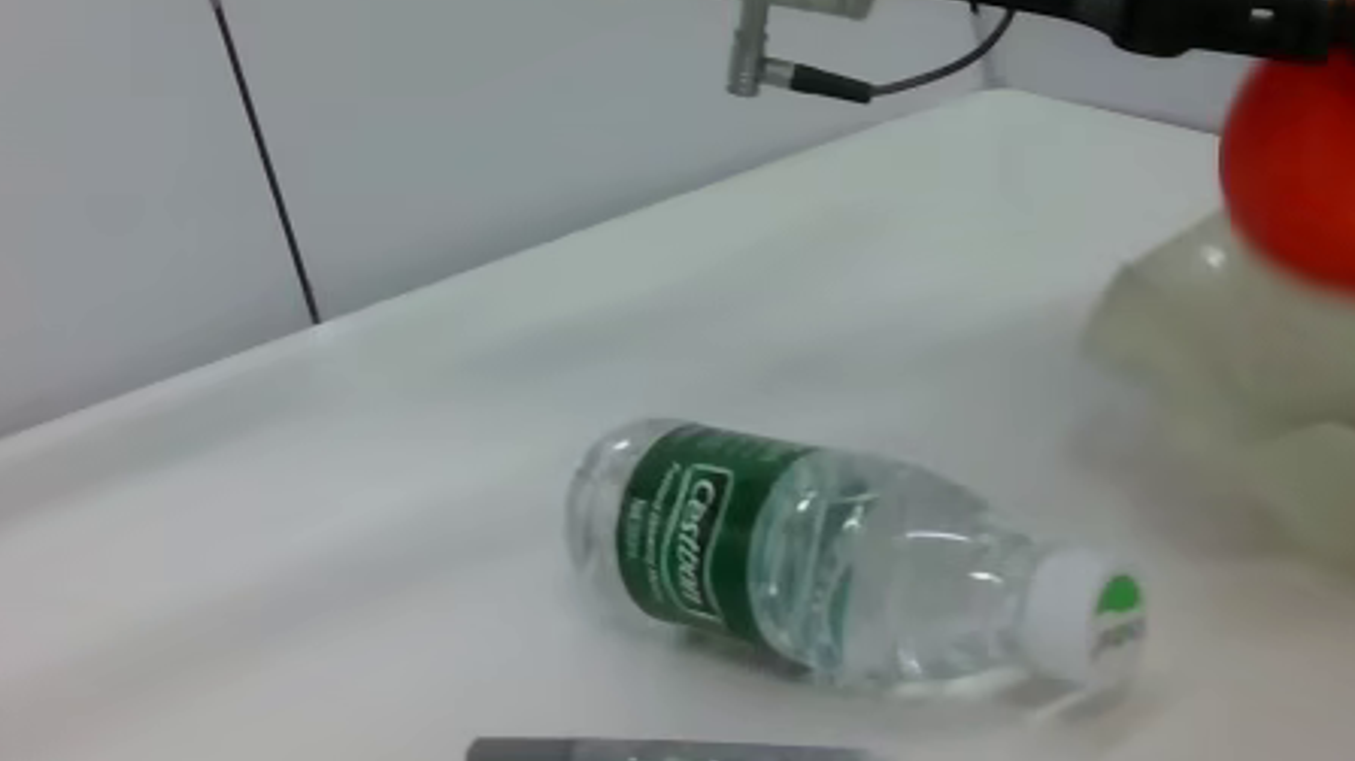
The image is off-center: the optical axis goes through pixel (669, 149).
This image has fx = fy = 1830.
Determine the vector, in m, from the camera's origin to the bottle, with components along x right, y down, z forward.

(0.047, 0.107, 0.484)

